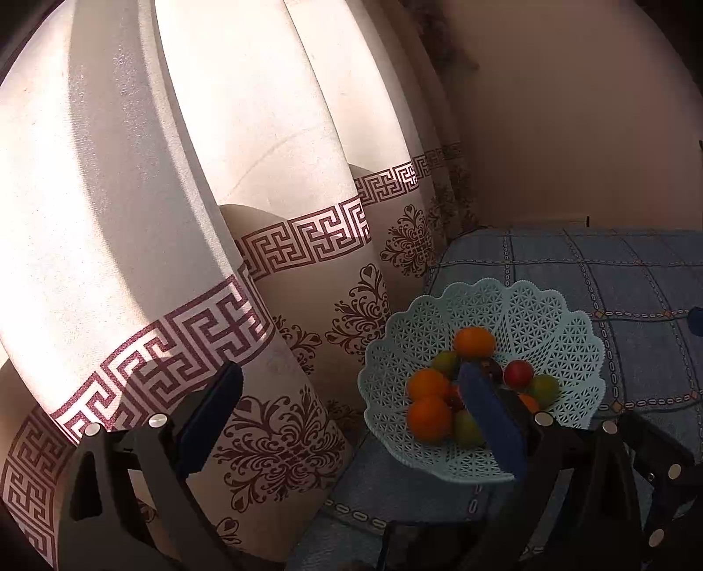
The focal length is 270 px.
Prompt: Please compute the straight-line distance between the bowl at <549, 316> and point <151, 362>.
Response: 33.2 centimeters

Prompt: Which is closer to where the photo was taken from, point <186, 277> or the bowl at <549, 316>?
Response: point <186, 277>

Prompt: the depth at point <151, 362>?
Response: 12.1 centimeters

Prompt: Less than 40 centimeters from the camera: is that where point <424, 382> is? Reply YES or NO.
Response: YES

